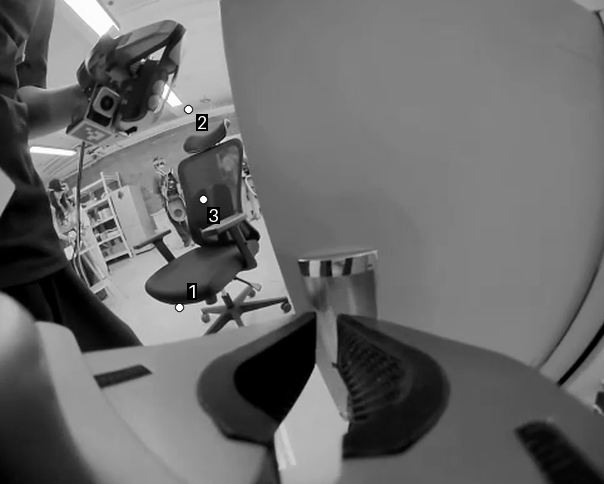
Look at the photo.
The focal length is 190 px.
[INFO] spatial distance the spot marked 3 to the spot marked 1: 1.1 metres.
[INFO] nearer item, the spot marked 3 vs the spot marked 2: The spot marked 3.
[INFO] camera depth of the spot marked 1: 1.6 metres.
